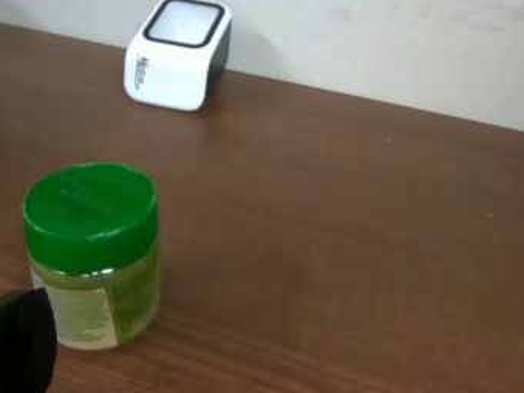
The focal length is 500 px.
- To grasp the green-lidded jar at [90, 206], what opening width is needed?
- 6.1 centimeters
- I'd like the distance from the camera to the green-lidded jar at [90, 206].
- 25.5 centimeters
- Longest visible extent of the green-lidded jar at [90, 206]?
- 10.0 centimeters
